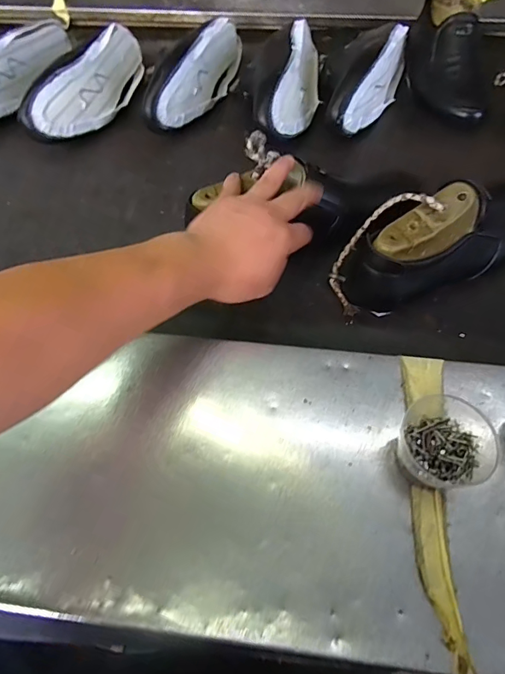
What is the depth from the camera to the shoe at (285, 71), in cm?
61.3
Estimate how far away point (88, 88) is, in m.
0.599
